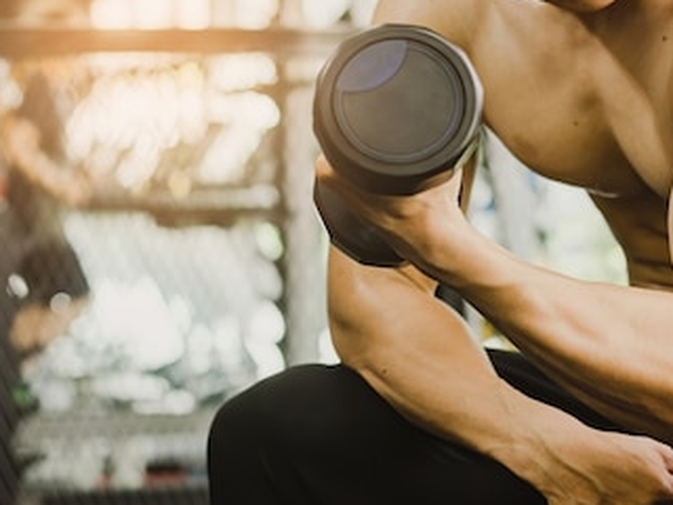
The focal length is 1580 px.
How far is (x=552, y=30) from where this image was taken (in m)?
1.56

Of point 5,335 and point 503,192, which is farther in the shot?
point 5,335

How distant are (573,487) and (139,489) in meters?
1.85

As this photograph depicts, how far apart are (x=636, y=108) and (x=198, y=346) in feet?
5.65

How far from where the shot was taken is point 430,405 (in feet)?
4.82

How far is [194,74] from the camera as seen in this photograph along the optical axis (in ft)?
9.07

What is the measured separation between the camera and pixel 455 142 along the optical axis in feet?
3.81

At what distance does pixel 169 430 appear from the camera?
315 centimetres

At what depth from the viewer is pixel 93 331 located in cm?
310

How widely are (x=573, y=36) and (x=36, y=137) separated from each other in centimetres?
171

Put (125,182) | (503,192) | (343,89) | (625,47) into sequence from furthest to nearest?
(125,182) → (503,192) → (625,47) → (343,89)

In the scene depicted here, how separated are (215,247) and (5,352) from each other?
1.62ft

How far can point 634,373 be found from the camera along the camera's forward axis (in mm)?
1246

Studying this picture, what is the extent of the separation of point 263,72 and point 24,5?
25.8 feet

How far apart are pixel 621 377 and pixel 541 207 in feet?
9.43

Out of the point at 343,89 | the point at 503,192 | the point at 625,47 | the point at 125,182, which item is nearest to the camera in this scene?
the point at 343,89

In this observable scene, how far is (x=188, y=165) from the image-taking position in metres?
3.02

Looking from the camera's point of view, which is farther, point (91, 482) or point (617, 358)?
point (91, 482)

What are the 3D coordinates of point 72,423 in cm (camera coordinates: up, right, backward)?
(-34, -52, -310)

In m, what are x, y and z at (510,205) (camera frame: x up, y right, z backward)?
(0.08, 0.28, -2.56)

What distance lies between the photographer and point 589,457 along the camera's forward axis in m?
1.39

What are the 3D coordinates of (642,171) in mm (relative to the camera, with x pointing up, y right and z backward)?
(77, 291, -1499)

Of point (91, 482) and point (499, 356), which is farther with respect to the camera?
point (91, 482)
